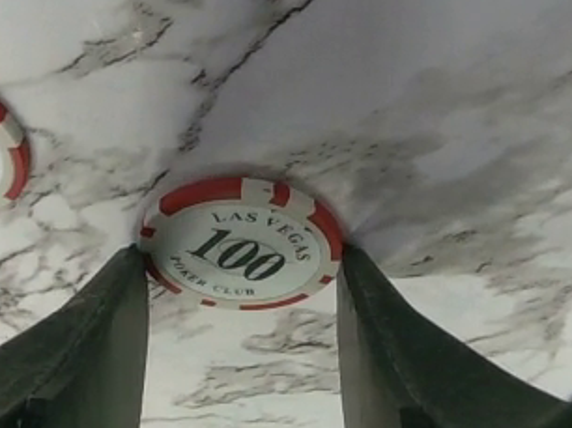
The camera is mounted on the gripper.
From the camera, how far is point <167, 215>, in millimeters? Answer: 136 mm.
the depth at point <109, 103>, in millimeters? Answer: 120 mm.
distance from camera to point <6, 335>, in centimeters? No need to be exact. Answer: 19 cm.
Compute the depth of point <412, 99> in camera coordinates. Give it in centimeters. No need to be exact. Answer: 12 cm.
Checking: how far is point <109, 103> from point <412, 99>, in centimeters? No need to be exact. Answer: 5 cm.
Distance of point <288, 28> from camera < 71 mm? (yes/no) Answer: No.
